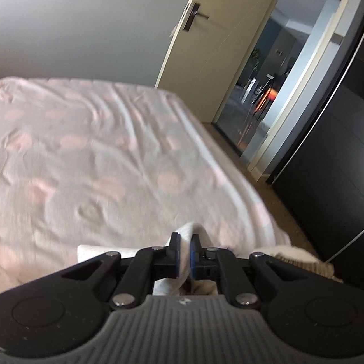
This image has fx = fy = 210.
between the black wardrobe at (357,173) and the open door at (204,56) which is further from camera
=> the open door
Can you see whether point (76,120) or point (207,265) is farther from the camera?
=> point (76,120)
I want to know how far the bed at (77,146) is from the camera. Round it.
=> approx. 0.48 m
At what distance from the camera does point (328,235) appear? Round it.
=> approx. 1.06 m
